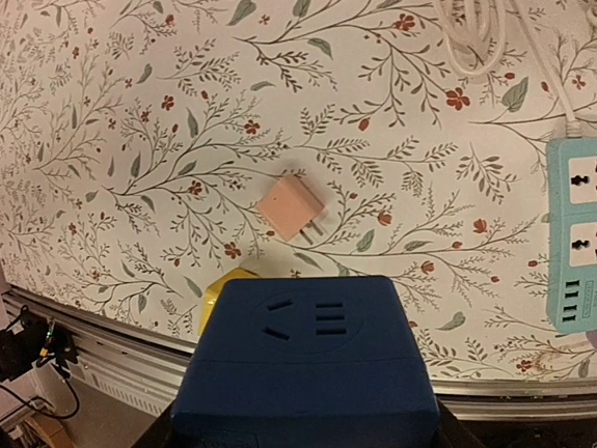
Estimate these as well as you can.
which one is more distant the spot at x=301, y=90 or the spot at x=153, y=169
The spot at x=153, y=169 is further.

How far from the camera would you say the spot at x=141, y=429 is? A rough figure will do.
I'd say 8 cm.

For this image, is the camera closer to the spot at x=75, y=256 or not, when compared with the spot at x=593, y=195? Reply YES or NO.
NO

distance camera the spot at x=161, y=223
A rough figure will do.
Depth: 38 cm.

How far away does the spot at x=277, y=347 sit from the point where this was shot? A rough figure will do.
It's about 8 cm away.

